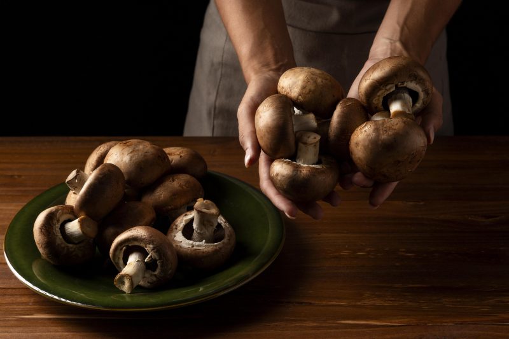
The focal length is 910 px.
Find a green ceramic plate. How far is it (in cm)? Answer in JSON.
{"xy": [183, 284], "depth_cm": 77.0}
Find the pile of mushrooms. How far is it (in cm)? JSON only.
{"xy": [133, 214], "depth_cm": 79.2}
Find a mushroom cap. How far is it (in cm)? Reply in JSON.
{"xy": [393, 80], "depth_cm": 82.9}
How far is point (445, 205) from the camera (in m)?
0.926
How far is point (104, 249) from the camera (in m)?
0.795
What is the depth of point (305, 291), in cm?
78.7
